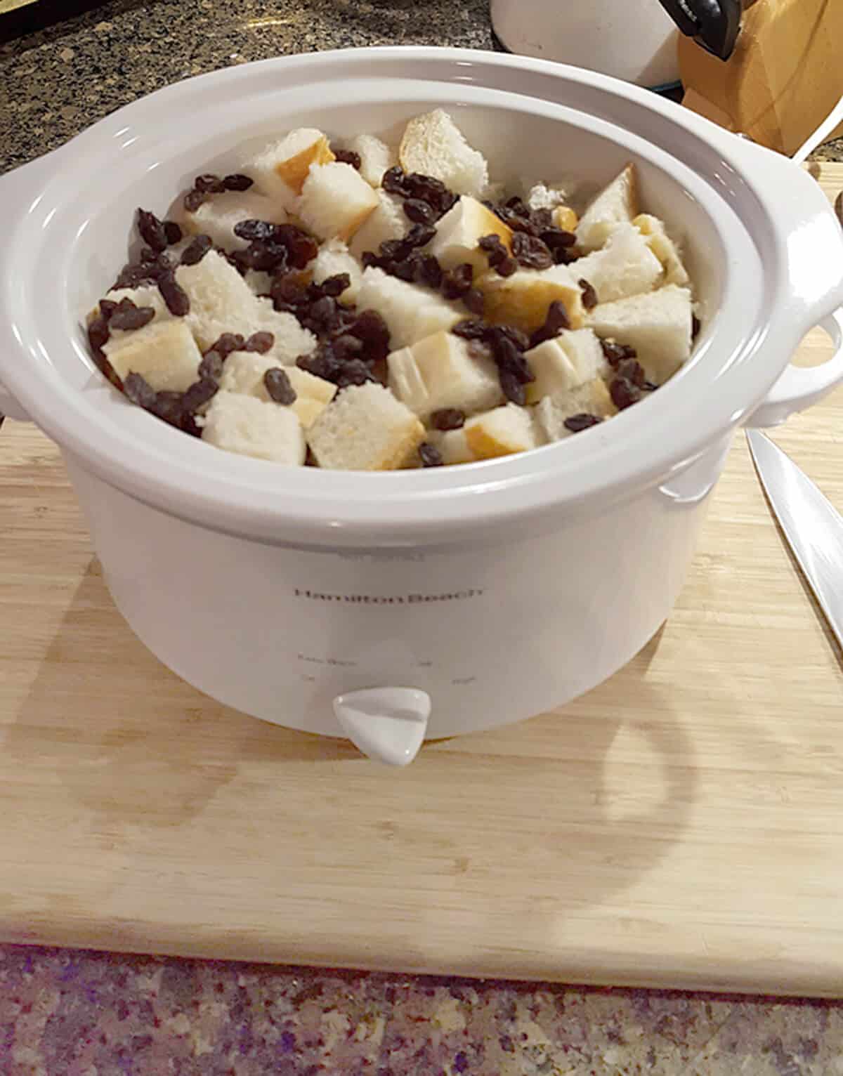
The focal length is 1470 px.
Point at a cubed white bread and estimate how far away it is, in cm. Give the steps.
Pixel: (237, 310)
Edge pixels: (175, 272), (309, 353)
Apparent span = √((309 − 175)² + (353 − 272)²) = 157 px
Physical span ≈ 5.2 cm
Depth = focal length × physical span ÷ apparent span = 1470 × 5.2 ÷ 157 = 48.7 cm
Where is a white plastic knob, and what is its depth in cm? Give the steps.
Pixel: (384, 722)
Edge pixels: (334, 709), (426, 730)
Apparent span = √((426 − 334)² + (730 − 709)²) = 94 px
Physical span ≈ 3.0 cm
Depth = focal length × physical span ÷ apparent span = 1470 × 3.0 ÷ 94 = 46.9 cm
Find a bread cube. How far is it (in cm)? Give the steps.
Pixel: (366, 432)
Edge pixels: (308, 434), (423, 428)
Apparent span = √((423 − 308)² + (434 − 428)²) = 115 px
Physical span ≈ 3.5 cm
Depth = focal length × physical span ÷ apparent span = 1470 × 3.5 ÷ 115 = 44.7 cm
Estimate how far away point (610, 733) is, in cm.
54.4
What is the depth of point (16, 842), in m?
0.513
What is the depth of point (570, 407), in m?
0.462
